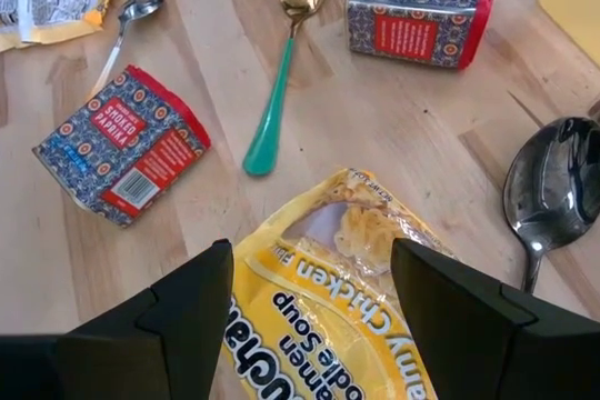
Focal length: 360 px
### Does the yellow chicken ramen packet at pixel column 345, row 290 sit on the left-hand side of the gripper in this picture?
no

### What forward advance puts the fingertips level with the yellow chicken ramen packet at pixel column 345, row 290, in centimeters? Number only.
3.7

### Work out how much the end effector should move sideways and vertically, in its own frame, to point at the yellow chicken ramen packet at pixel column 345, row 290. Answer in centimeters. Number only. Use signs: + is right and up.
1.5, -3.7

